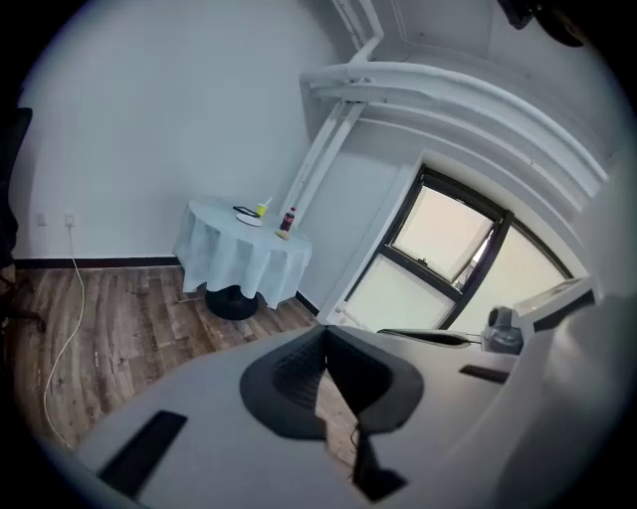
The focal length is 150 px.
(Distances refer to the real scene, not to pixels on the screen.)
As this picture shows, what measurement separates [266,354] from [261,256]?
0.595m

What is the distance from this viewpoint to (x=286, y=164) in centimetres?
140.5

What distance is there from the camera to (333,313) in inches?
55.67

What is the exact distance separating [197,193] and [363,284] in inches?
68.22

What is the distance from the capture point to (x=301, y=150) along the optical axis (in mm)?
1429

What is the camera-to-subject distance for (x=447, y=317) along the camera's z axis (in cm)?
109.3

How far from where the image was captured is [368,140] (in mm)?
1118

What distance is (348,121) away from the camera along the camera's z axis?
3.300ft

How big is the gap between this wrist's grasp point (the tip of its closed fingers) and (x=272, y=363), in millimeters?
58

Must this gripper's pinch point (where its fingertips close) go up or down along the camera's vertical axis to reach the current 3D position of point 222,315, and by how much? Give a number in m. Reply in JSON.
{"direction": "down", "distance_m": 0.388}

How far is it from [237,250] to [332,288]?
3.132 feet

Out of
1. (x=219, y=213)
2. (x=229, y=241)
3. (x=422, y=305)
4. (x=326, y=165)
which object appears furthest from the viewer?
(x=422, y=305)

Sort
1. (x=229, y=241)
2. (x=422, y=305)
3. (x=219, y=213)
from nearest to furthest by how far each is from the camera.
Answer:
(x=229, y=241)
(x=219, y=213)
(x=422, y=305)

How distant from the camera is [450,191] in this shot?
1.045m

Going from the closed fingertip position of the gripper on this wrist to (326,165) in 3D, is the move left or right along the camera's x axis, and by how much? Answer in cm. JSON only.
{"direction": "right", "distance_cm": 5.7}

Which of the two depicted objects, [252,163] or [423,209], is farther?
[423,209]

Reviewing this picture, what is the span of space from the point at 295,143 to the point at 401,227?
4.516 ft

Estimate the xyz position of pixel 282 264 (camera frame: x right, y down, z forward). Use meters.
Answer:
(-0.176, 0.047, 0.705)

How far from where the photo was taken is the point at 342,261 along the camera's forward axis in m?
1.287

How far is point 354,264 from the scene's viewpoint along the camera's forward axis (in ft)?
4.026

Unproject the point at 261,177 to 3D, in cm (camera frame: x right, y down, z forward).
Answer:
(-55.2, -74.5, 129.2)

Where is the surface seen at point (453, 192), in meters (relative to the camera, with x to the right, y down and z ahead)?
(1.214, -0.569, 1.032)

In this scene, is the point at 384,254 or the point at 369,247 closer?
the point at 369,247

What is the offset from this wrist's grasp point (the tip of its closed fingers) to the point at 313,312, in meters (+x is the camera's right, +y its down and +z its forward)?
(-0.069, 0.535, 1.362)

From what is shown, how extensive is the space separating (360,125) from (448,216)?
1.238 m

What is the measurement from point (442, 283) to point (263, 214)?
1.665m

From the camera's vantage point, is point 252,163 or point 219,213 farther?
point 252,163
